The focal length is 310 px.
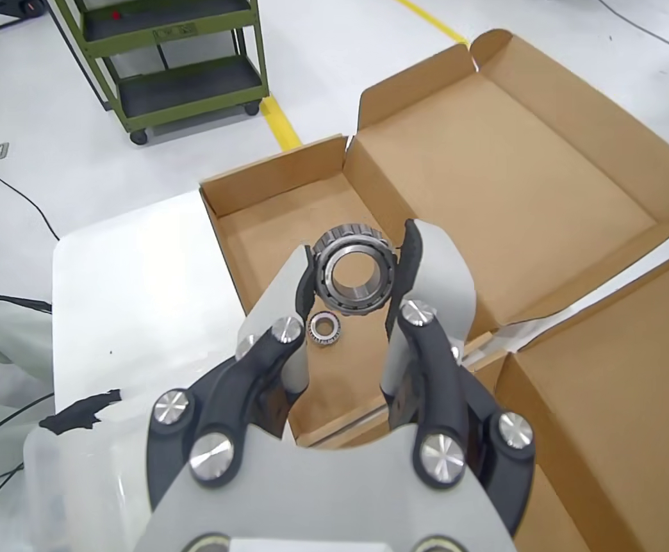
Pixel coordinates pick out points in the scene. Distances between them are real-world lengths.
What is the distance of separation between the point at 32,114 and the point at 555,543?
233.4 centimetres

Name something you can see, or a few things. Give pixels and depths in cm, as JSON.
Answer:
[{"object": "small bearing", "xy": [323, 328], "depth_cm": 35.6}, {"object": "big tapered roller bearing", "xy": [354, 238], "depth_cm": 12.0}]

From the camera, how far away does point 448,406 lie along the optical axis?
0.221 ft

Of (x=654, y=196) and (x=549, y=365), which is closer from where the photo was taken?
(x=549, y=365)

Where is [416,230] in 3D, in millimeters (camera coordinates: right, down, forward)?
(29, -17, 109)

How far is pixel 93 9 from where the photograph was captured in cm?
102.8

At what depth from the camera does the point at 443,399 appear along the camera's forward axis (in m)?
0.069

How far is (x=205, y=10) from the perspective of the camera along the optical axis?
1022 millimetres

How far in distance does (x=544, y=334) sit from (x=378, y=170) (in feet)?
0.843

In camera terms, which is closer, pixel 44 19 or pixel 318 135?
pixel 318 135

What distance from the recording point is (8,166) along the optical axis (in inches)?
48.85

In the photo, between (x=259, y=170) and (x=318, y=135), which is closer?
(x=259, y=170)

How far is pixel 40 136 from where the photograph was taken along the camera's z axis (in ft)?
4.357

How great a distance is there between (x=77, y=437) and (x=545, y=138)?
616 millimetres

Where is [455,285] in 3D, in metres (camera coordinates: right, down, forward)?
(0.036, 0.003, 0.093)

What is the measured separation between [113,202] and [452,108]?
128.9cm

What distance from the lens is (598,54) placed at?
1809 millimetres

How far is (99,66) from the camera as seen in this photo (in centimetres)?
100.4
